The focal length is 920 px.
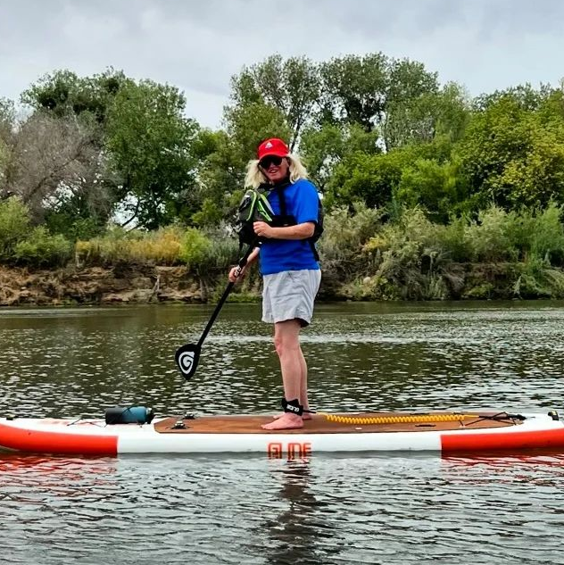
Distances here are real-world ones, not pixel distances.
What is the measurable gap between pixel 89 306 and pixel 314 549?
154 feet

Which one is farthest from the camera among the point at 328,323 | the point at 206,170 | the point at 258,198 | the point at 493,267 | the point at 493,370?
the point at 206,170

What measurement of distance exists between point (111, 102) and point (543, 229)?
38.6 metres

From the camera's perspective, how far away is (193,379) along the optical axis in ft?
47.8

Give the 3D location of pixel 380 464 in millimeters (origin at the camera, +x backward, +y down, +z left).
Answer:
(-7868, 1561, -845)

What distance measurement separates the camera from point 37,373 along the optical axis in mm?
15439

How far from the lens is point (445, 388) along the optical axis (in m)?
13.1

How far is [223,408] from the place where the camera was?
11.4 metres

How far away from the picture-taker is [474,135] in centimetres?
6271

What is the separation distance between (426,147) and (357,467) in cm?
6013

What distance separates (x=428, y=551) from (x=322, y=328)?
72.2 feet

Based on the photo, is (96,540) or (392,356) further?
(392,356)

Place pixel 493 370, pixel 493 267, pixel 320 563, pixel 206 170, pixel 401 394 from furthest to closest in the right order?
pixel 206 170, pixel 493 267, pixel 493 370, pixel 401 394, pixel 320 563

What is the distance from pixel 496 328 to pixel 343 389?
1381 cm

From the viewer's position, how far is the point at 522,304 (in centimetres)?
4209

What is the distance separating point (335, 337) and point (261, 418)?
14086 mm

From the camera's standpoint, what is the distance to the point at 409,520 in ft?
19.8

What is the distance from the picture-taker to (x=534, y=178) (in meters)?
57.5

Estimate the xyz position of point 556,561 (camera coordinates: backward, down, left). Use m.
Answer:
(-5.10, 1.55, -1.52)

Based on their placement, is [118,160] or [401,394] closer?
[401,394]

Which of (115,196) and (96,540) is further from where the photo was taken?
(115,196)

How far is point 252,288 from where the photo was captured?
170ft

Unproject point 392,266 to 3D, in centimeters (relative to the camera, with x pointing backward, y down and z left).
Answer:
(-4966, -87, -596)
